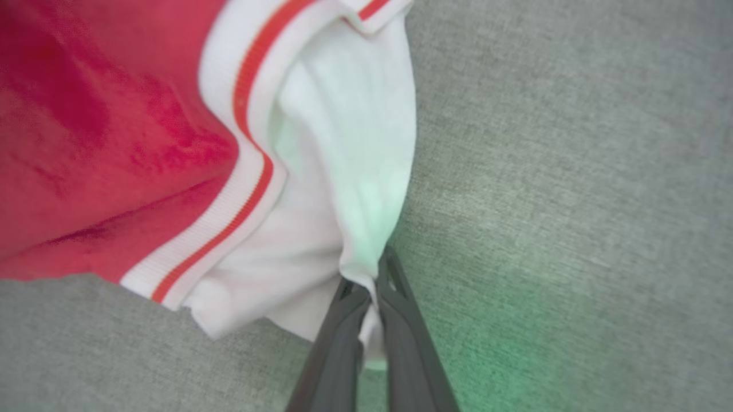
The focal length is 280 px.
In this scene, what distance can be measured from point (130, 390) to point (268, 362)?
55 millimetres

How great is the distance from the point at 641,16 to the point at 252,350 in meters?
0.182

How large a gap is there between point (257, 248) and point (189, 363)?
51mm

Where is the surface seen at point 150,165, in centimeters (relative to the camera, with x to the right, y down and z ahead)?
(-7.0, -1.3, 9.2)

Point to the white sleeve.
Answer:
(343, 171)

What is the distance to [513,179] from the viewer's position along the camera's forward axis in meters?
0.091

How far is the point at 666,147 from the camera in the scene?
0.301 ft

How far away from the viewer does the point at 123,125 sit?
0.093 metres

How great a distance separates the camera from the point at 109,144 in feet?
0.304

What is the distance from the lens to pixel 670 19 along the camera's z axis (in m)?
0.097

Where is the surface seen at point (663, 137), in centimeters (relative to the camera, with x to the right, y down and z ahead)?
(10.2, -2.3, 9.2)

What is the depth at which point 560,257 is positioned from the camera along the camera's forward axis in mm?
90

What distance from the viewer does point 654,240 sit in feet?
0.294

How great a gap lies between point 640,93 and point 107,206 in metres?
0.183

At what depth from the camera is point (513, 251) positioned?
0.090m
